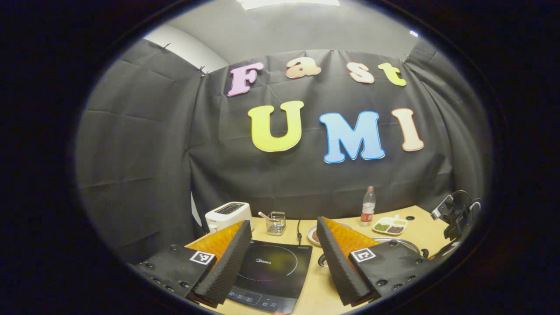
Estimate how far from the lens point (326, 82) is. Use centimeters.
77.2 centimeters
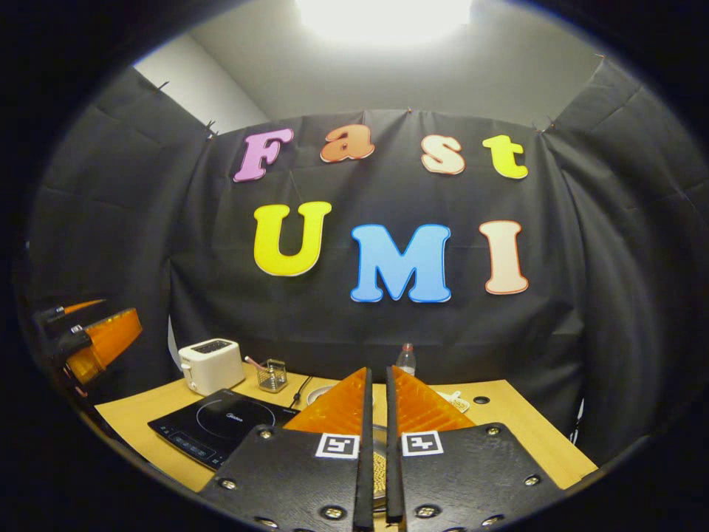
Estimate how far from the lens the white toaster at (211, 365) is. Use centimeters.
54.1 centimeters
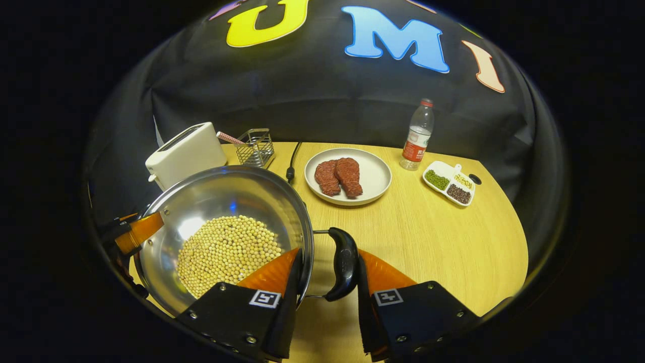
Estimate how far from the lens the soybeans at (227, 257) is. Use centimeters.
17.3 centimeters
